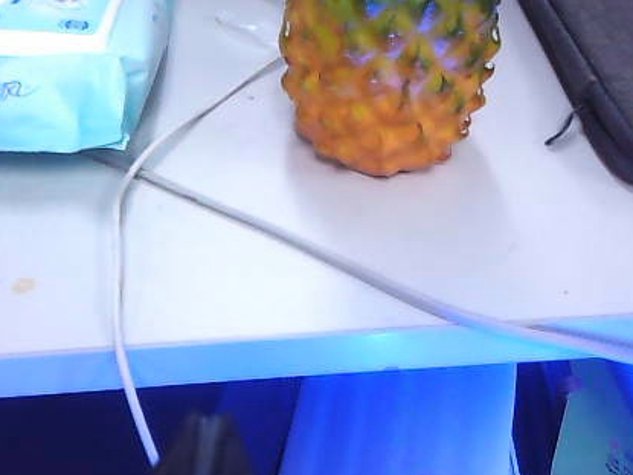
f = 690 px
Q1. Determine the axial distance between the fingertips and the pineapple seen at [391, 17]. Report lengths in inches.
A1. Still 8.3 inches.

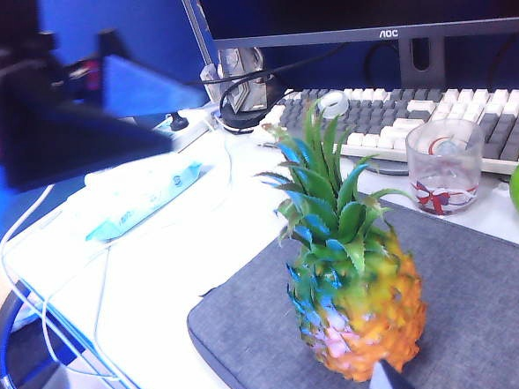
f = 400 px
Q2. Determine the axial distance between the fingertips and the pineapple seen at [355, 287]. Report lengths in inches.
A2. Still 5.6 inches.

